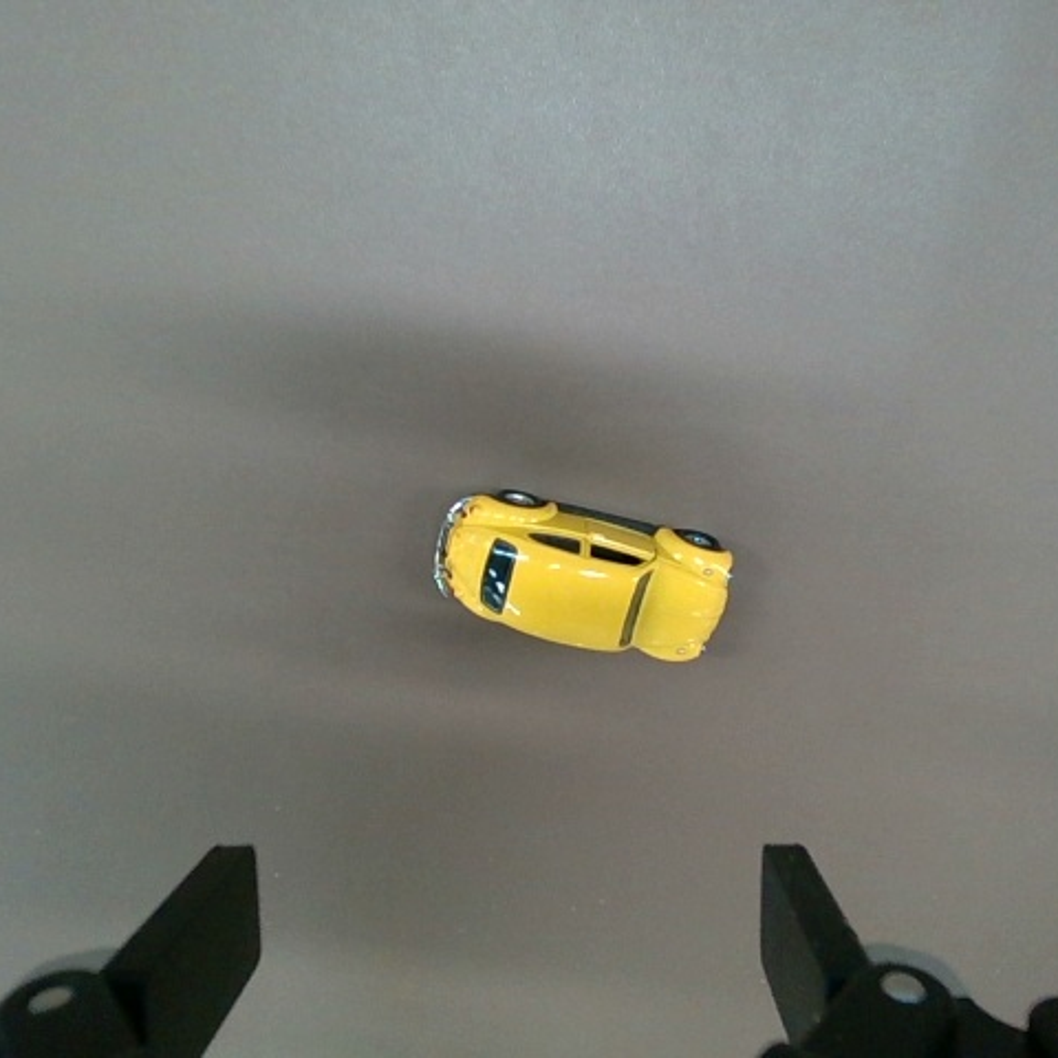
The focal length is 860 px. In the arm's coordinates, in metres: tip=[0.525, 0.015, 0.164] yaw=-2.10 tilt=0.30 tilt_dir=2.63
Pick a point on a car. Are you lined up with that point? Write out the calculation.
Car: pixel (578, 578)
Spot straight below the gripper: (531, 575)
Gap right in the picture ~ 0.016 m
Gap up in the picture ~ -0.001 m
Picture right, in the arm's axes = (cos(yaw), sin(yaw)) = (cos(-2.10), sin(-2.10)) = (-0.505, -0.863)
Picture up, in the arm's axes = (-sin(yaw), cos(yaw)) = (0.863, -0.505)
Move = gap right * picture right + gap up * picture up = 0.016 * (-0.505, -0.863) + (-0.001) * (0.863, -0.505) = (-0.009, -0.013) m
Goal = tip + move = (0.525, 0.015) + (-0.009, -0.013) = (0.516, 0.002) m
Length of the move = sqrt((-0.009)**2 + (-0.013)**2) = 0.016 m
Lined up (within 0.02 m)? 0.016 < 0.02, so yes
